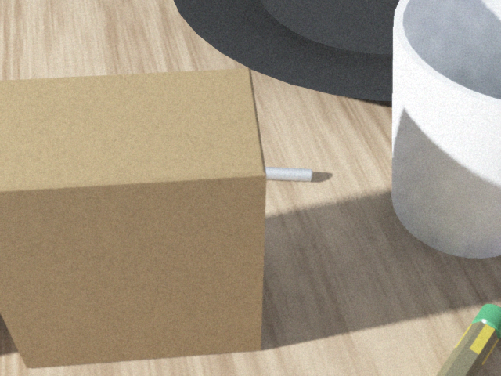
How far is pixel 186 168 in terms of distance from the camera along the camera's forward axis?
17.9 centimetres

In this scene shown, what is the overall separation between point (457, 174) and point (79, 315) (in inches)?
5.37

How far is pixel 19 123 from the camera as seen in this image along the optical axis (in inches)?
7.52

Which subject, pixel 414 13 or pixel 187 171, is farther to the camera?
pixel 414 13

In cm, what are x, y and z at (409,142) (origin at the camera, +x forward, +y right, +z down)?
(24.7, 5.8, -1.7)

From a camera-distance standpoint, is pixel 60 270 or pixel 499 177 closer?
pixel 60 270

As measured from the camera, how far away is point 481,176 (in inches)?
9.12

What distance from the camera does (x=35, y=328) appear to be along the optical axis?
8.70 inches

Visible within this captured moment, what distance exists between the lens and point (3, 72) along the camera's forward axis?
35.6 cm

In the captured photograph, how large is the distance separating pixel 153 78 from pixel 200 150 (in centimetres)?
3.5

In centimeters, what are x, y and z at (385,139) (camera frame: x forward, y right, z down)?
(32.3, 6.4, -2.3)

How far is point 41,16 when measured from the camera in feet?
1.291

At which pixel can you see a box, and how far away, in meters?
(131,216), 0.186 meters

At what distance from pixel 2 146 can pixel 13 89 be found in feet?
0.081

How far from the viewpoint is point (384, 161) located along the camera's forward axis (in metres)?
0.312

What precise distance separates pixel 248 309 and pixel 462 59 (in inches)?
5.54

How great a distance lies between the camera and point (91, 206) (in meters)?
0.181

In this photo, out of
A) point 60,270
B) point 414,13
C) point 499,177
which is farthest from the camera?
point 414,13
